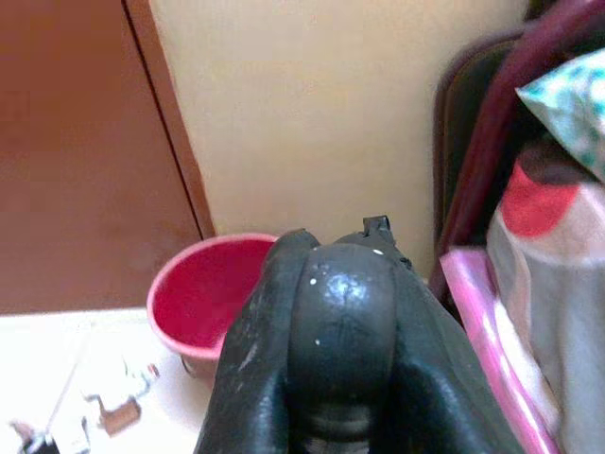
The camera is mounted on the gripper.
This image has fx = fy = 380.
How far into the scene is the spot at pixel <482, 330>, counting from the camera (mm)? 534
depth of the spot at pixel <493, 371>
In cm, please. 50.0
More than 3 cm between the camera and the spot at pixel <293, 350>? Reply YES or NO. YES.
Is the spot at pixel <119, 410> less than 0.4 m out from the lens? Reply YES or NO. NO.
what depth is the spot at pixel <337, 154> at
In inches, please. 26.5
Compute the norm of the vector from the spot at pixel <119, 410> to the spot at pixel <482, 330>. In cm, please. 71.0
